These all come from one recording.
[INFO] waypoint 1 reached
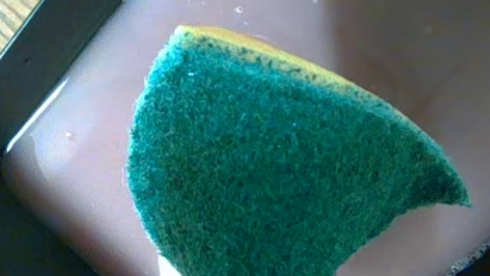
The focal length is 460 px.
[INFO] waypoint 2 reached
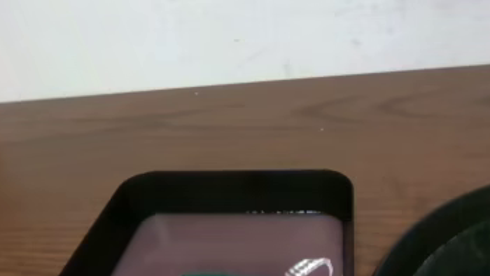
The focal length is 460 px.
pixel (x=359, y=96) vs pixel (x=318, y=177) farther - Pixel (x=359, y=96).
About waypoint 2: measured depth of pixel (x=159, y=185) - 383 mm.
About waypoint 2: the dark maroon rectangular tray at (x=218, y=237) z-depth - 361 mm.
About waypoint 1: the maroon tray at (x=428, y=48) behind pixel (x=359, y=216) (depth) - 105 mm.
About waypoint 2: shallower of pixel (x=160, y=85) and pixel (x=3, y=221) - Pixel (x=3, y=221).
